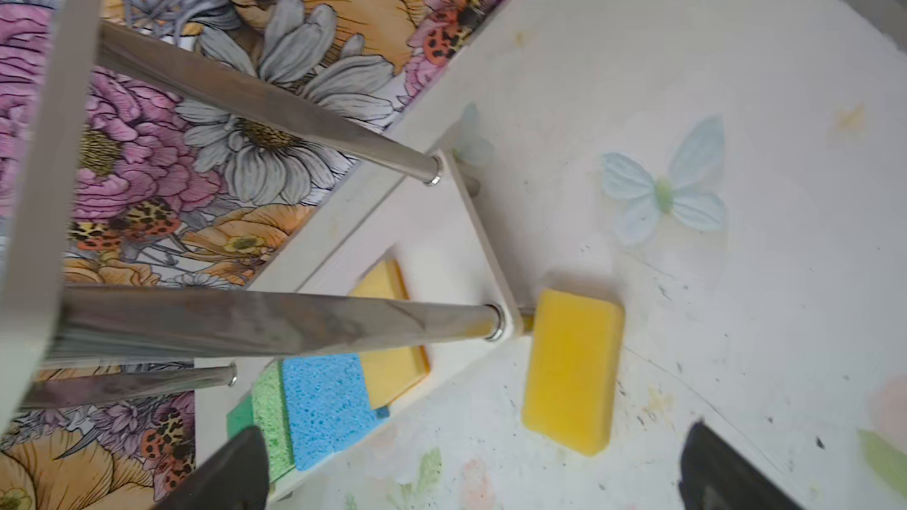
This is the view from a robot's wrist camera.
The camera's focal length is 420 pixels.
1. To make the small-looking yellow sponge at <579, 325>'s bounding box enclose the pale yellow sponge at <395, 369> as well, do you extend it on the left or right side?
left
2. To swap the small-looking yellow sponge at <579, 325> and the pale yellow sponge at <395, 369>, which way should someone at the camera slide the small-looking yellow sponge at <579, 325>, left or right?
left
